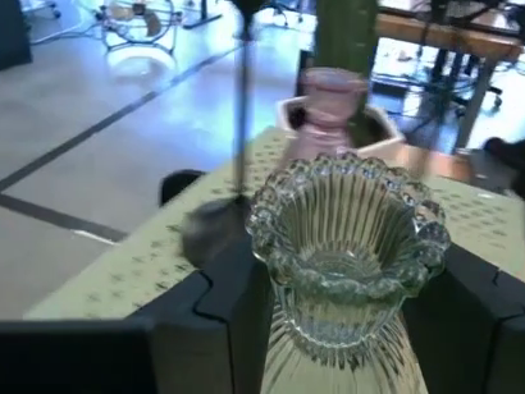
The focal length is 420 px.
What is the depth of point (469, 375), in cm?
6.7
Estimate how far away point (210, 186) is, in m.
0.30
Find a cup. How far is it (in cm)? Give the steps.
Pixel: (327, 316)
Edge pixels: (269, 273), (439, 273)
Size in the image = 439 - 269 = 170 px
Physical size ~ 3.3 cm
Depth = focal length * physical size / size in the image = 420 * 3.3 / 170 = 8.2 cm
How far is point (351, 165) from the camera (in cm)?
9.6
